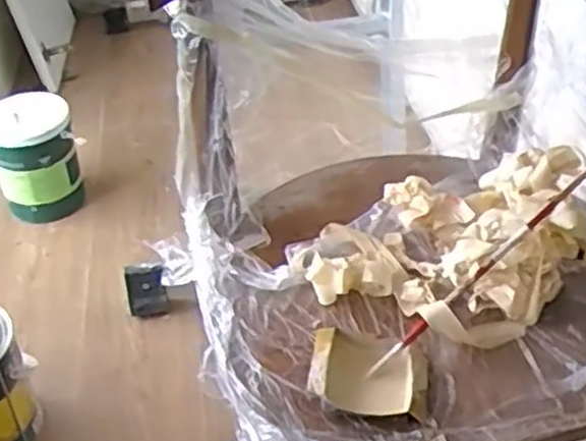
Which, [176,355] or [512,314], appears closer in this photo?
[512,314]

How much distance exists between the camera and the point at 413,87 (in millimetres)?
1028

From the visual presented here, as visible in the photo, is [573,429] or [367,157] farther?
[367,157]

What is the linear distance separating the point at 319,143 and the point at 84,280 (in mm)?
658

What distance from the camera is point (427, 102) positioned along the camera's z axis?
104.6cm

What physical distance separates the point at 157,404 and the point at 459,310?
620 mm

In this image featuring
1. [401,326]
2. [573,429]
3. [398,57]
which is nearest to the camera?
[573,429]

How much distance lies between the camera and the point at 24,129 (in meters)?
1.487

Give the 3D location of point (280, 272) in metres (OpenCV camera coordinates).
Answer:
(-0.013, 0.054, 0.788)

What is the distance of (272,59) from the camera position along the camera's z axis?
0.796 m

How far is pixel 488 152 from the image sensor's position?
0.932 metres

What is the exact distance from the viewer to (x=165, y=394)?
1.209 meters

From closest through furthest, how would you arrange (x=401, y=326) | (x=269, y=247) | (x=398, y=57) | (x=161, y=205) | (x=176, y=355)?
1. (x=401, y=326)
2. (x=269, y=247)
3. (x=398, y=57)
4. (x=176, y=355)
5. (x=161, y=205)

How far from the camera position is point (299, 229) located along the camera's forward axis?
0.860 meters

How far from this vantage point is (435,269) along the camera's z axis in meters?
0.801

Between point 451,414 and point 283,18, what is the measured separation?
0.426 metres

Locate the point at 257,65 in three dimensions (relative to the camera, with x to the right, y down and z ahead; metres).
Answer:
(-0.037, -0.162, 0.792)

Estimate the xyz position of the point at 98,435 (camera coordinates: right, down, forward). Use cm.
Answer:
(-30.9, 34.1, 120.4)

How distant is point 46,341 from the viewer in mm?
1361

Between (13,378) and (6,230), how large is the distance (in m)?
0.601

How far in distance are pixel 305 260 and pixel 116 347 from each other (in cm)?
64.3

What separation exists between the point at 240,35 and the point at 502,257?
12.97 inches

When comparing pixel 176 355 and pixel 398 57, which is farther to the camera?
pixel 176 355
